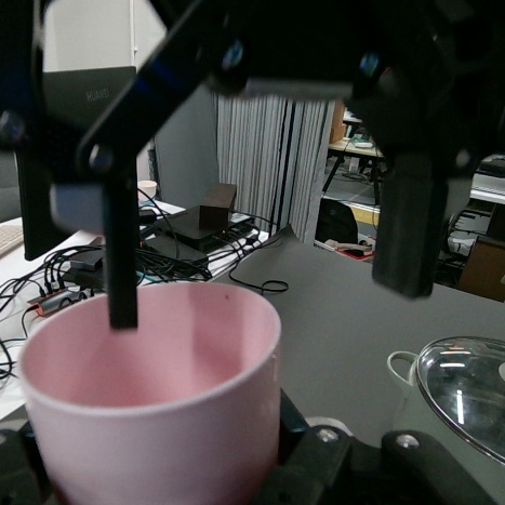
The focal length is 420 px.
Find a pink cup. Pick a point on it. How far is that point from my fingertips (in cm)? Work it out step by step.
Where the fingertips would meet: pixel (175, 408), depth ~ 16.4 cm
Pink cup: pixel (158, 413), depth ~ 8.2 cm
Ahead = object depth - fingertip depth = 8.2 - 16.4 = -8.2 cm
Right of the fingertips ~ 0.2 cm
Down from the fingertips ~ -3.0 cm
Total distance = sqrt(ahead**2 + right**2 + down**2) = sqrt((-8.2)**2 + 0.2**2 + (-3.0)**2) = 8.7 cm
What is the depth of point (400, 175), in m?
0.147
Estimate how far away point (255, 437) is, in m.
0.098
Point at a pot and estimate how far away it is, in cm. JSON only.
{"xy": [473, 390], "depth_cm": 49.5}
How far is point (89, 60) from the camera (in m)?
2.305
